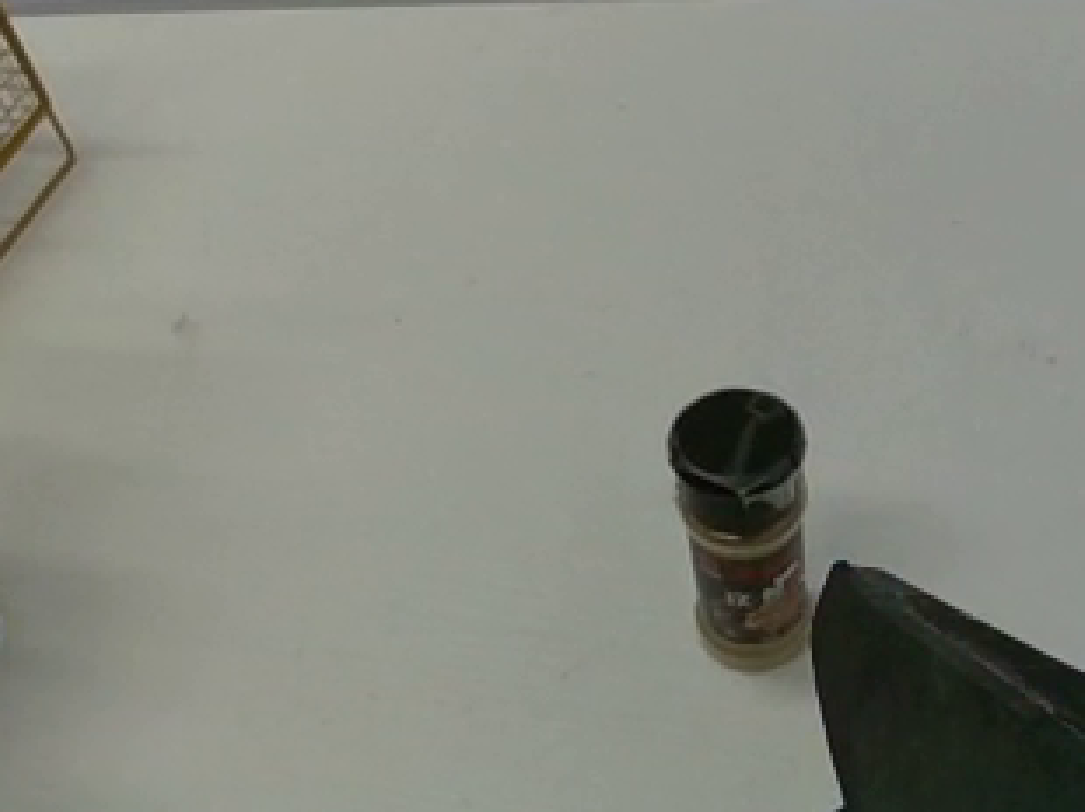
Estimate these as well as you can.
<question>What does the short dark black-lidded jar at 736,439 measure across?
a) 2.5 inches
b) 4.7 inches
c) 0.7 inches
d) 1.4 inches</question>
<answer>d</answer>
